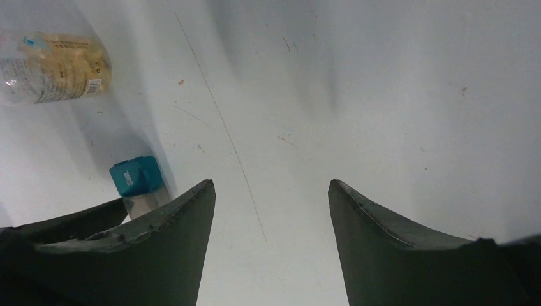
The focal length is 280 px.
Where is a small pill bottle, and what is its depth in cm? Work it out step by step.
Location: (54, 67)
Opposite edges: (55, 33), (55, 101)
Span in pixels = 101 − 33 = 68 px
Real span ≈ 4.9 cm
Depth = focal length × real span ÷ span in pixels = 280 × 4.9 ÷ 68 = 20.2 cm
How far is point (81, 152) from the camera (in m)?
0.278
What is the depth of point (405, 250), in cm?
6.4
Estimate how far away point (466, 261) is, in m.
0.046
